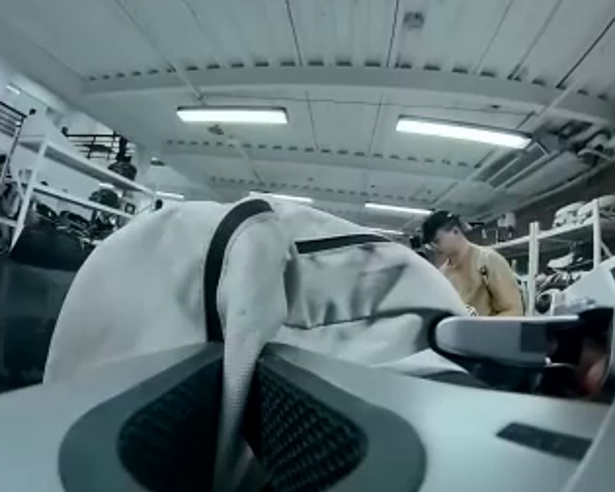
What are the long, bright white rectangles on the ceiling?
They are ceiling light fixtures.
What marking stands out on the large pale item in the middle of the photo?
Dark stripes
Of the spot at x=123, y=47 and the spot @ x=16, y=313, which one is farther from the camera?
The spot at x=123, y=47
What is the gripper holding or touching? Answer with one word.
Fabric
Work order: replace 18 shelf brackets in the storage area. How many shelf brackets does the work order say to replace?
18 shelf brackets
